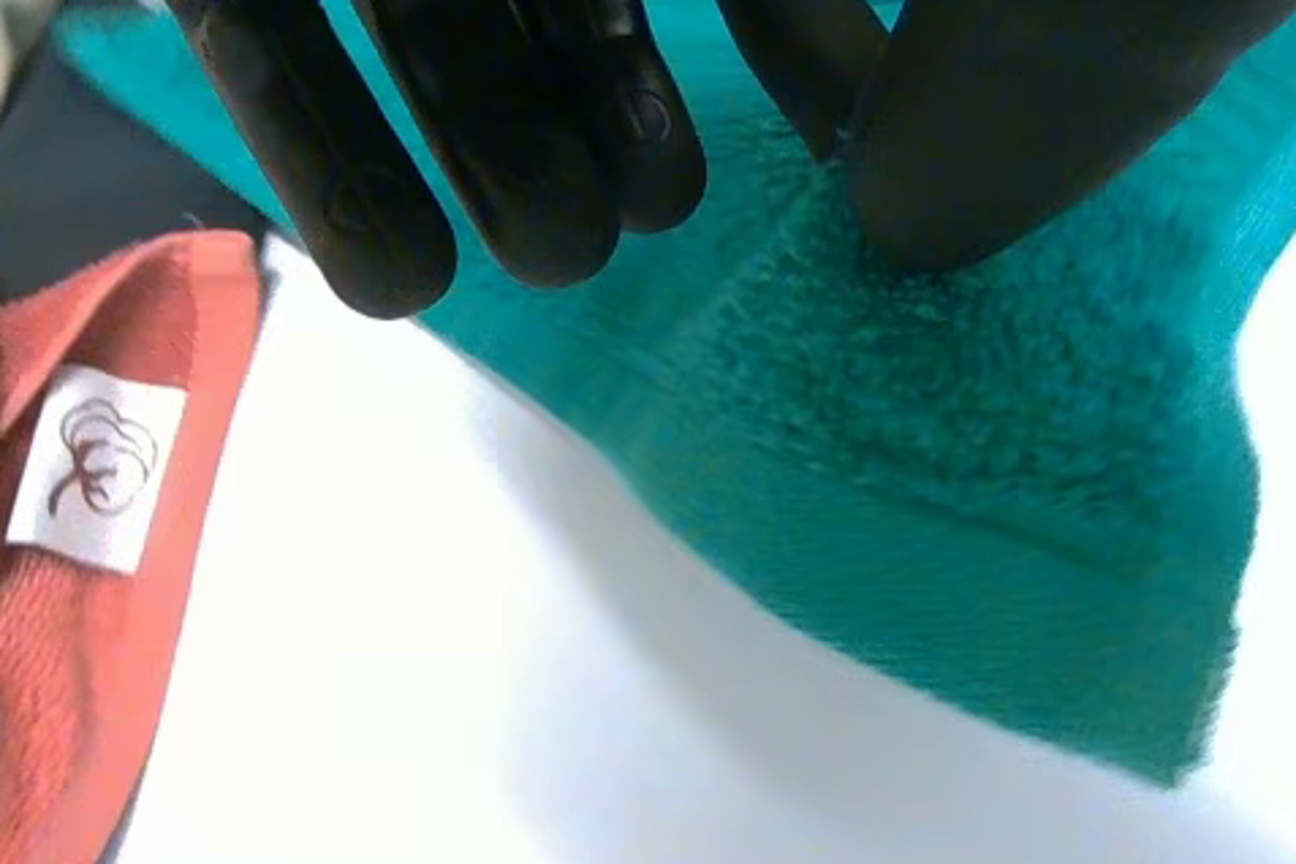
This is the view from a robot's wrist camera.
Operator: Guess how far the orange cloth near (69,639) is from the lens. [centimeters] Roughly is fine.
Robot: 25
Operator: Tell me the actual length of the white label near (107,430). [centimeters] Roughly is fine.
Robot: 5
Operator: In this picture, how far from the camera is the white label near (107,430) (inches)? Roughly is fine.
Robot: 11
